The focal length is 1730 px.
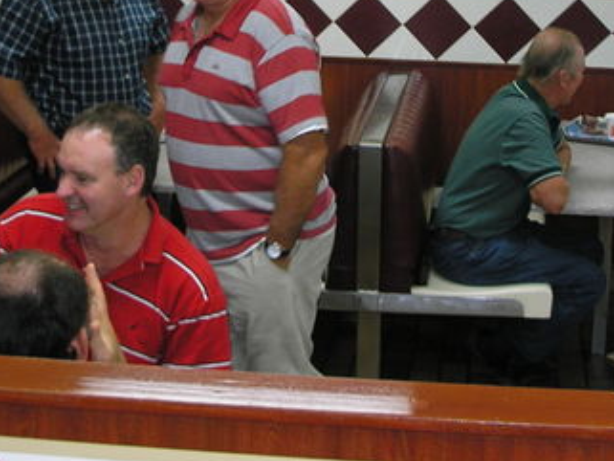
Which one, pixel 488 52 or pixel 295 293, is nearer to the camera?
pixel 295 293

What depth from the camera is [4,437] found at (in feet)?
8.28

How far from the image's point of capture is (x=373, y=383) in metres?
2.58

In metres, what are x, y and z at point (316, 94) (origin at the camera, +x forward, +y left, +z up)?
(4.27, -0.02, 0.33)

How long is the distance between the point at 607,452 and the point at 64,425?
30.2 inches

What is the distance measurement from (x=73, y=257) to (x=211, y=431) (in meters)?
1.11

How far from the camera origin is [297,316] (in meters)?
4.49

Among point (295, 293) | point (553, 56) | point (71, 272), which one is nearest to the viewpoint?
point (71, 272)

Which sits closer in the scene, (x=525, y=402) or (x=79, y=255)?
(x=525, y=402)

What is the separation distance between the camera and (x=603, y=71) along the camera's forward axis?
7558mm

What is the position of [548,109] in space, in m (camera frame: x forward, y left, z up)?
(5.62, -0.78, 0.39)

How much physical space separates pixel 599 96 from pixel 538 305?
207cm

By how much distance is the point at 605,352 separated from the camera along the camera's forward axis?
6620 millimetres

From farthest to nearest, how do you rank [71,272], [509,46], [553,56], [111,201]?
1. [509,46]
2. [553,56]
3. [111,201]
4. [71,272]

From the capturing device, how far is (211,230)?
442 cm

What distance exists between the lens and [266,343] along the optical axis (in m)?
4.46

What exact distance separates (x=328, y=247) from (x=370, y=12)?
3.19m

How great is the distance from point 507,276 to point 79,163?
260 cm

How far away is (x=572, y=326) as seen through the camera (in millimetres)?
5999

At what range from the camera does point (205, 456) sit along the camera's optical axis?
249 centimetres

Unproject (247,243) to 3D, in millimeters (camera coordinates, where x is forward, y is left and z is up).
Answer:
(4407, 151, -34)

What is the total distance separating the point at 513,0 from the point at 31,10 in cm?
304

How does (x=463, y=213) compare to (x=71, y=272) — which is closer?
(x=71, y=272)
